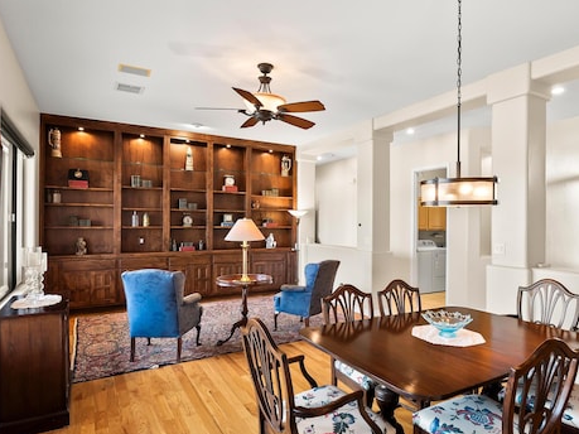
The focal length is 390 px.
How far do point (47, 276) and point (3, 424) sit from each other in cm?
360

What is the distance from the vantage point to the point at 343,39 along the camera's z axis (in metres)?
3.11

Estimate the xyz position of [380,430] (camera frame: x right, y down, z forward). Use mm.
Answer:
(400, 934, 1682)

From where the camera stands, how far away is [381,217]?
5.46 meters

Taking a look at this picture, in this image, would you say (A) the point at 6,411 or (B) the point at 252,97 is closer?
(A) the point at 6,411

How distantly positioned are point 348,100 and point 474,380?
368 centimetres

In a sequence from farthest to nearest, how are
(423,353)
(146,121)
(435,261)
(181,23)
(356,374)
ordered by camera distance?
(435,261), (146,121), (181,23), (356,374), (423,353)

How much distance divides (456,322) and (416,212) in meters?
4.79

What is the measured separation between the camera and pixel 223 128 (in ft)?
20.6

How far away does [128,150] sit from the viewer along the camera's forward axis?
21.2ft

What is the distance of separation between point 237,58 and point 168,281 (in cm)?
212

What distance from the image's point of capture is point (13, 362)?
258cm

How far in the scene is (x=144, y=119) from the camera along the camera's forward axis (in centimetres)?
592

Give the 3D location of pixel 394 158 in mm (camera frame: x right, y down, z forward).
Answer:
(1986, -1107, 7249)

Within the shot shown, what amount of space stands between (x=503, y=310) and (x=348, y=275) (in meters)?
2.80

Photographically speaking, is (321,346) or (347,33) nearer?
(321,346)

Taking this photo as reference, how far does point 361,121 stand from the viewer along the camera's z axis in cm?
559

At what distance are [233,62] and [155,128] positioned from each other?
10.9ft

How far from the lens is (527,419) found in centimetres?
149

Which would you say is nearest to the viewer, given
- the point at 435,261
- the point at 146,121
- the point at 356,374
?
the point at 356,374

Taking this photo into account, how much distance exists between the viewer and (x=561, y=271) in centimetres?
326

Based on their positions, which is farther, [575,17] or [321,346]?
[575,17]

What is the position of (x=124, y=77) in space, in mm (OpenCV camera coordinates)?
(-1699, -1444, 4148)
